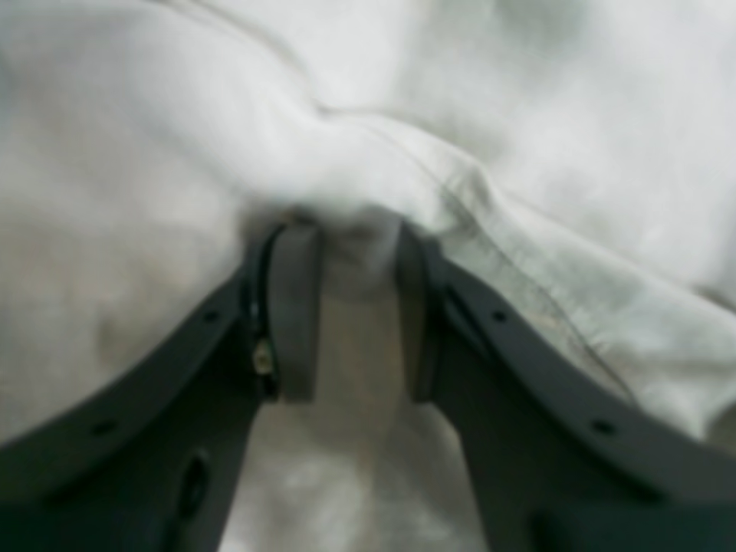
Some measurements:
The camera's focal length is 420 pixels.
Let me know the depth of the T-shirt near (95, 154).
(A) 21.3 cm
(B) 11.1 cm
(C) 40.8 cm
Answer:
B
I'm trying to tell which is farther from the camera, the spot at pixel (425, 267) or the spot at pixel (360, 517).
(A) the spot at pixel (425, 267)
(B) the spot at pixel (360, 517)
Answer:
B
Give me the range from the camera to the spot at pixel (152, 256).
(A) 11.3 cm
(B) 23.7 cm
(C) 5.4 cm
Answer:
A
Please verify whether the lens is less than 5 cm from the spot at pixel (387, 353).
(A) No
(B) Yes
Answer:
A
